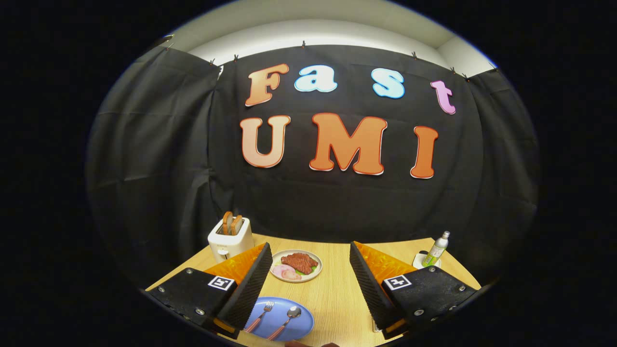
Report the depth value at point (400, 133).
0.630 m
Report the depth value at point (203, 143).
0.769 m
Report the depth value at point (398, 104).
0.606 m
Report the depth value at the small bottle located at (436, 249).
0.372 m
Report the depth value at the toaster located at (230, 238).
0.403 m
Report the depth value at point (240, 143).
0.798 m
